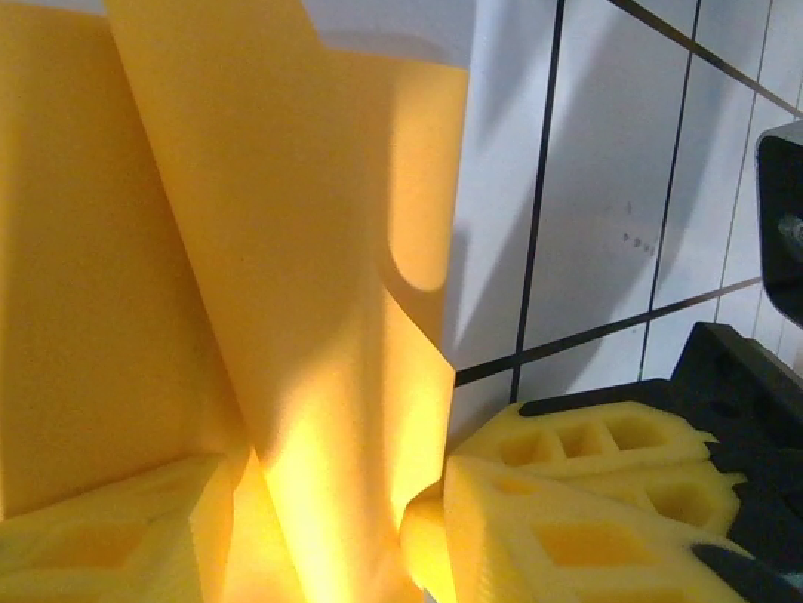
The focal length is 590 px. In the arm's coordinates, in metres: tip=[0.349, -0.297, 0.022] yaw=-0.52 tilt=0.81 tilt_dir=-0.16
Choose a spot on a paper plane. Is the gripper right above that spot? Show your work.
Paper plane: pixel (48, 283)
Where the gripper would land: (335, 483)
Offset right in the image: about -0.036 m
Offset up in the image: about 0.036 m
Image right, in the arm's axes = (cos(yaw), sin(yaw)) = (cos(-0.52), sin(-0.52)) = (0.868, -0.497)
Image up, in the arm's axes = (-sin(yaw), cos(yaw)) = (0.497, 0.868)
Move = offset right * image right + offset up * image up = -0.036 * (0.868, -0.497) + 0.036 * (0.497, 0.868) = (-0.013, 0.049) m
Target = tip + move = (0.349, -0.297) + (-0.013, 0.049) = (0.336, -0.248) m
Length of the move = sqrt((-0.013)^2 + 0.049^2) = 0.051 m
Lined up (within 0.02 m)? 0.051 >= 0.02, so no
